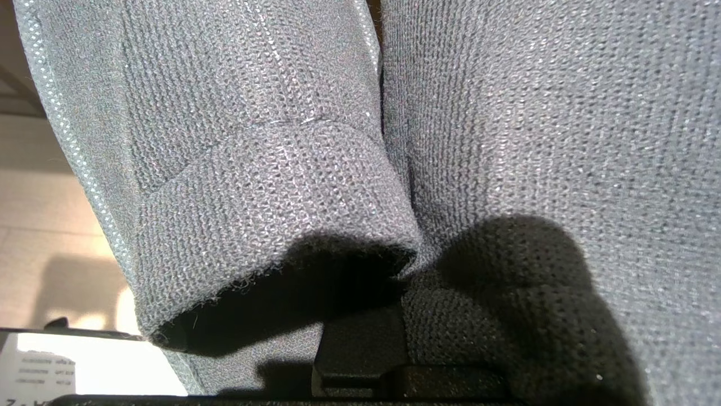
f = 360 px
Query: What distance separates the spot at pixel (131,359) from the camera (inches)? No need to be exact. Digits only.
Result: 15
